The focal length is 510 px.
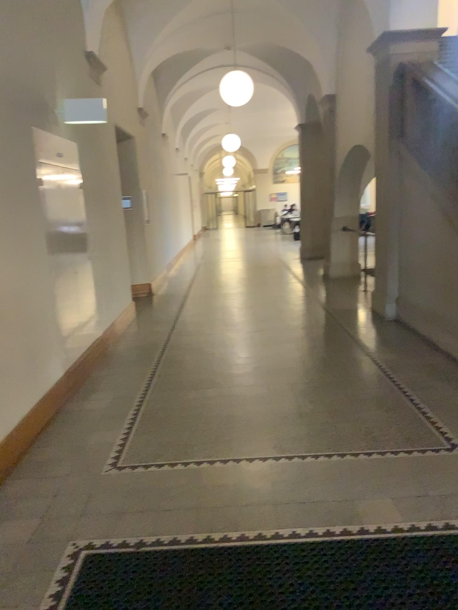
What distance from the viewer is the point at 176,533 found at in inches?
94.9

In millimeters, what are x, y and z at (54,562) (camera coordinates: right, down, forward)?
(-776, 1184, 2266)

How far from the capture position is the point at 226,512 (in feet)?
8.38

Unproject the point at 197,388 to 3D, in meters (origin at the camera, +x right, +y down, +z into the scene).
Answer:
(-0.25, 0.76, 4.27)

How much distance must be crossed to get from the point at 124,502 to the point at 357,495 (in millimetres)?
1232

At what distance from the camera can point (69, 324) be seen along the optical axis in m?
4.42

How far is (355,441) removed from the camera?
3211 millimetres

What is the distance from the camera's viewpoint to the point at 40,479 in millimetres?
2959

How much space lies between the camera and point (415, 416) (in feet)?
11.5

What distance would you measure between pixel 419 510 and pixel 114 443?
1907 mm

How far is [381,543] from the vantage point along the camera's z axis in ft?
7.45

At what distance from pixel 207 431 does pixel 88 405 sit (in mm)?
1111

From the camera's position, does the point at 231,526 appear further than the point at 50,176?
No

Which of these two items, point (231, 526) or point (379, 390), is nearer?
point (231, 526)

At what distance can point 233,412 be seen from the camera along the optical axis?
3760 mm

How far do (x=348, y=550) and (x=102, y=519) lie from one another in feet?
3.96

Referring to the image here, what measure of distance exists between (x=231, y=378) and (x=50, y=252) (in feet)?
6.06

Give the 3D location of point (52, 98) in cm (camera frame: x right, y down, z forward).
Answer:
(-151, -173, 435)

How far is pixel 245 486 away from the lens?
2.78 m

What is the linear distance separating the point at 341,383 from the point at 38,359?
239 cm
